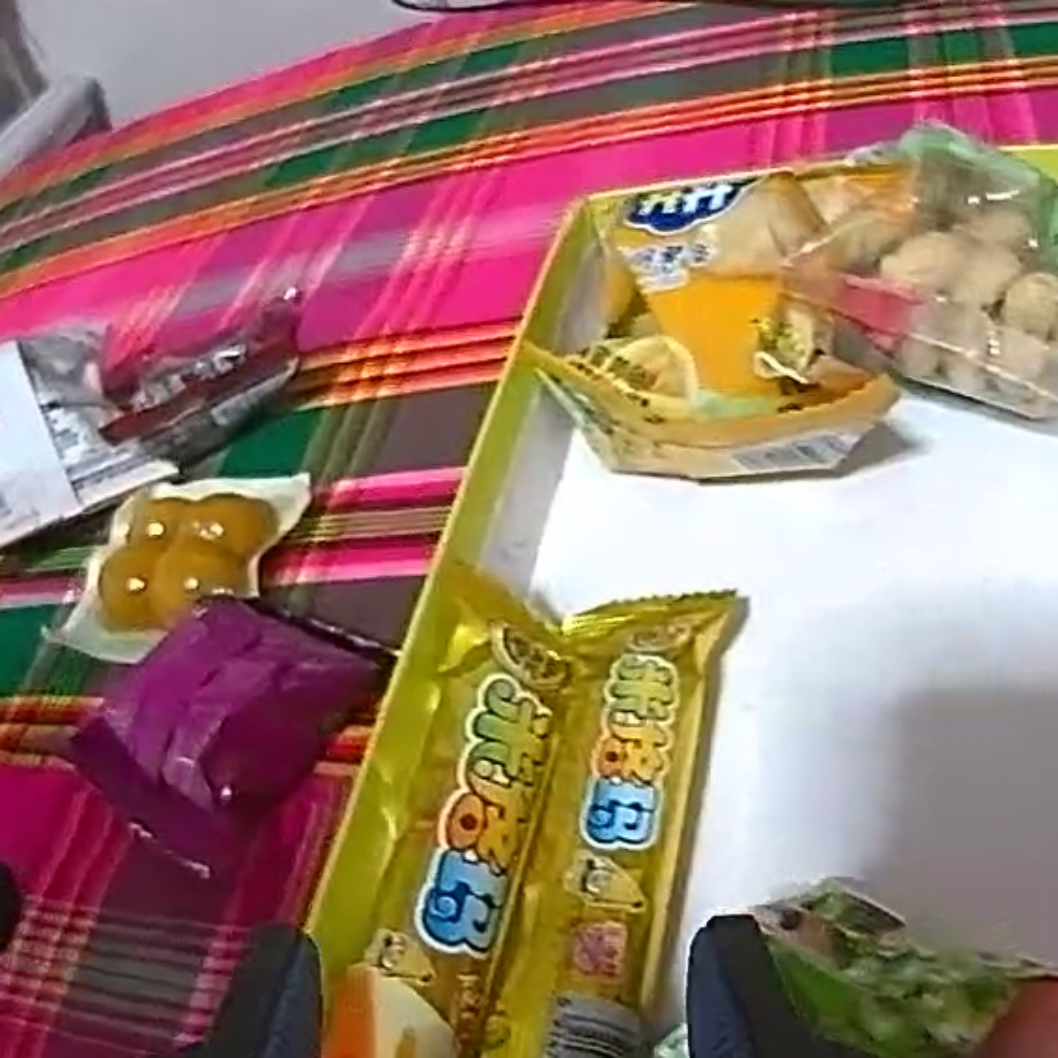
To drag the purple snack packet at pixel (204, 733) toward the middle of the image, which side of it do you hold, right or left? Answer: right
If the left half of the photo were blacked out, could you still see the purple snack packet at pixel (204, 733)? Answer: no
